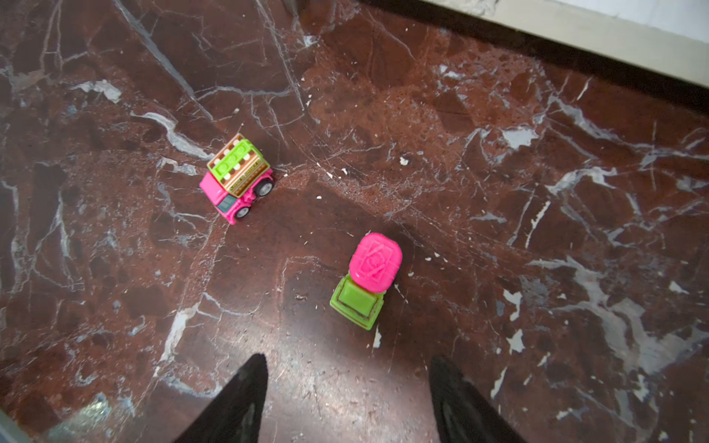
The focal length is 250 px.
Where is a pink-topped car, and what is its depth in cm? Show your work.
Pixel: (237, 180)
Edges: (212, 202), (261, 155)
Span in pixels = √((261 - 212)² + (202 - 155)²) = 68 px
Physical span ≈ 4.3 cm
Distance from the camera = focal length · physical span / span in pixels = 250 · 4.3 / 68 = 15.8 cm
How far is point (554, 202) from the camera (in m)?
0.161
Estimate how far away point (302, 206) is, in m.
0.182
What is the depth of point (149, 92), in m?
0.216
